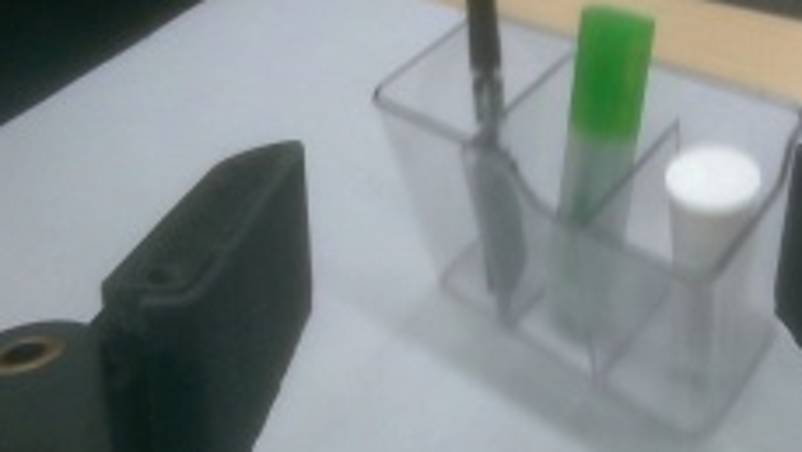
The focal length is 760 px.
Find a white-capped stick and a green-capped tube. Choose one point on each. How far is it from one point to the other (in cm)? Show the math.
White-capped stick: at (705, 222), depth ≈ 21.4 cm
Green-capped tube: at (600, 131), depth ≈ 25.0 cm
Gap in the image plane ≈ 3.5 cm
Depth gap = 25.0 - 21.4 = 3.6 cm
Total distance = √(gap in the image plane² + depth gap²) = √(3.5² + 3.6²) = 5.0 cm
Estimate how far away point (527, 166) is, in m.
0.265
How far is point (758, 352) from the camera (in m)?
0.268
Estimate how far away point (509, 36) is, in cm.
28.6
